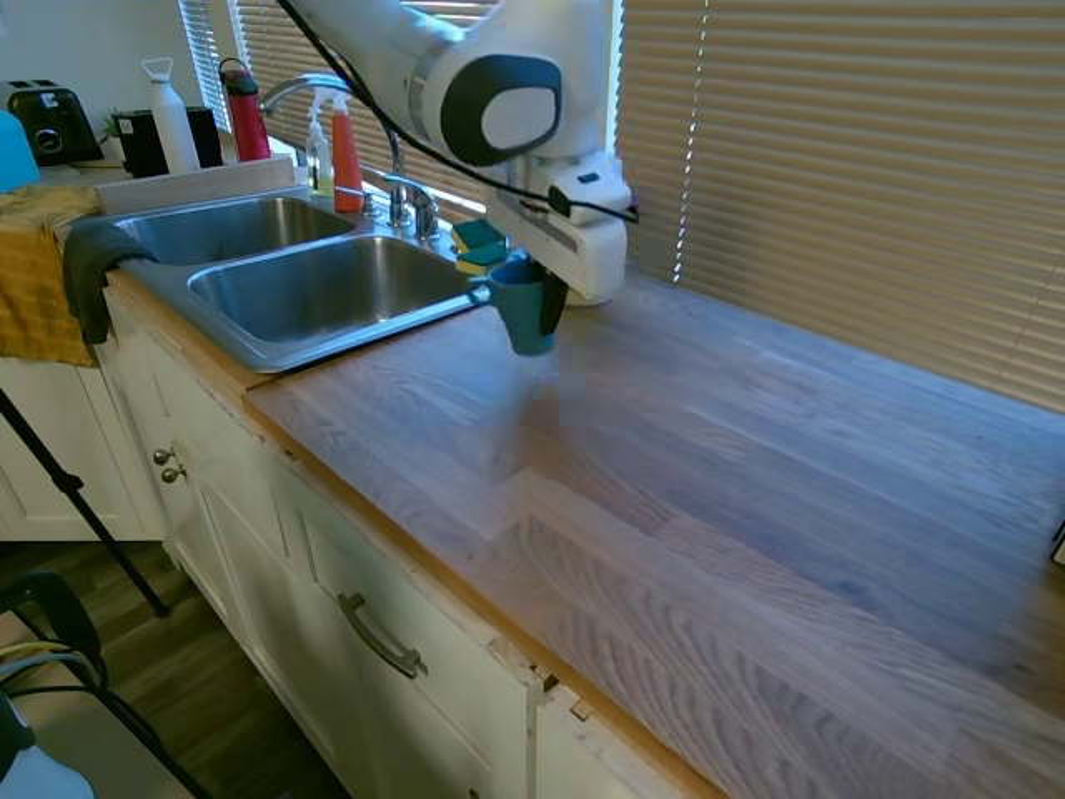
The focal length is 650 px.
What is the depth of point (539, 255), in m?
0.673
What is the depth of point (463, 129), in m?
0.493
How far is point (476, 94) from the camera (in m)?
0.479
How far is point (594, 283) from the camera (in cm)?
60.7
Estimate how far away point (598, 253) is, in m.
0.588
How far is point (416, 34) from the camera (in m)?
0.520
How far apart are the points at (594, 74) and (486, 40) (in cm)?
10.3
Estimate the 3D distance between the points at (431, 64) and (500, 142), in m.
0.075
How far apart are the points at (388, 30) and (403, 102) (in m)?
0.063
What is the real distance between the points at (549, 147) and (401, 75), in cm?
13.5
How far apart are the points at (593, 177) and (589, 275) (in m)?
0.087
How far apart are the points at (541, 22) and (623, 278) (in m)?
0.227
